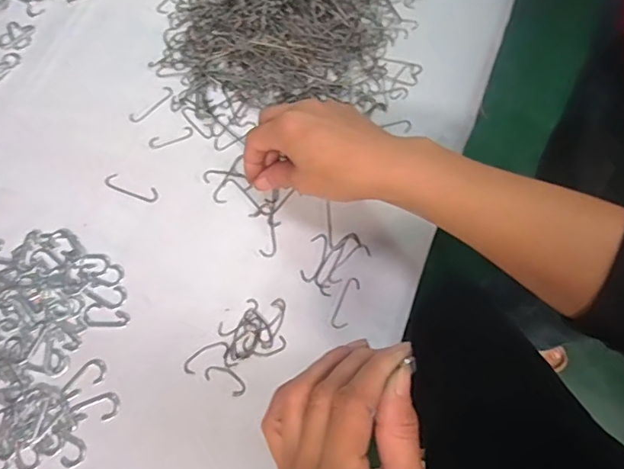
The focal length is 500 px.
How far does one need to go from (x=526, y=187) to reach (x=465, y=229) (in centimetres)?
4.2

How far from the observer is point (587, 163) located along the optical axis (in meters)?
0.550

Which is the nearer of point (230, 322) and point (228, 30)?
point (230, 322)

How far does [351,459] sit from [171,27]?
42.3cm

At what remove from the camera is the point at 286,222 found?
0.410m

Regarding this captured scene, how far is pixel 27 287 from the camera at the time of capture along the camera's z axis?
39.0 centimetres

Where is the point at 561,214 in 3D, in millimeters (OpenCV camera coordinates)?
(138, -11, 285)

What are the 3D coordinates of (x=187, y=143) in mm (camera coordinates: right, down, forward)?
(-109, -79, 435)

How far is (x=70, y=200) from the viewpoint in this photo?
416mm

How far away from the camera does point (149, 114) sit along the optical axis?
44.6 cm

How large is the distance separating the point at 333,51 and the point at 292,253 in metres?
0.192

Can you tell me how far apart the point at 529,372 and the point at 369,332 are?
0.233 meters

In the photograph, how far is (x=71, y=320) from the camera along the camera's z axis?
1.253ft

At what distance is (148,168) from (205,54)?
0.395 ft

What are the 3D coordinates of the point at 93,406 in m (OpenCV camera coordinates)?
(-0.161, 0.126, 0.362)

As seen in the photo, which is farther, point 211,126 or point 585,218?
point 211,126

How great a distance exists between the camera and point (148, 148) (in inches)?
17.09

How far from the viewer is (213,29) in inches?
18.15

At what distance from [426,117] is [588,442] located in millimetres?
333

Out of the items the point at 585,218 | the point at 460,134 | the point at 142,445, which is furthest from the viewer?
the point at 460,134

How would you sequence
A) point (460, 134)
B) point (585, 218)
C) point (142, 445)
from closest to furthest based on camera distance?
point (585, 218), point (142, 445), point (460, 134)

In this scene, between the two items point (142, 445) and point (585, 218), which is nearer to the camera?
point (585, 218)

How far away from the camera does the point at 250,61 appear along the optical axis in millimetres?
452
